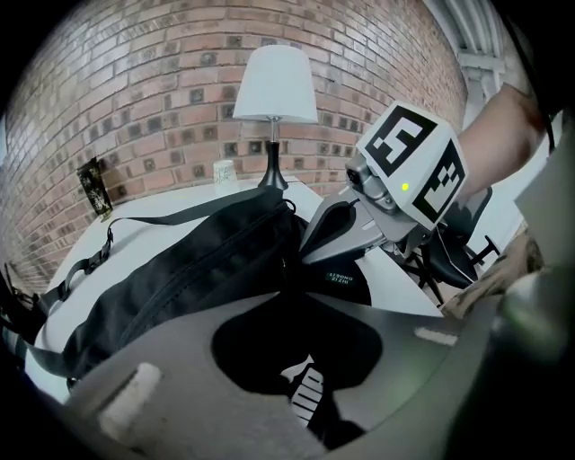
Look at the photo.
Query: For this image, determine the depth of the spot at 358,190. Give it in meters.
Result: It's about 0.136 m away.
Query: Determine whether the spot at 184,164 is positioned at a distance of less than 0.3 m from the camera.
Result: no
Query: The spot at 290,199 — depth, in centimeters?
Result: 35.8 cm or so.
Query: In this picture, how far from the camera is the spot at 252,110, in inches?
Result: Its depth is about 8.7 in.
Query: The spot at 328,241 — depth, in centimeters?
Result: The camera is 14.6 cm from the spot at 328,241.
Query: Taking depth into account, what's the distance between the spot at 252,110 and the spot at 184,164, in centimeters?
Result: Around 30.3 cm, point to point.
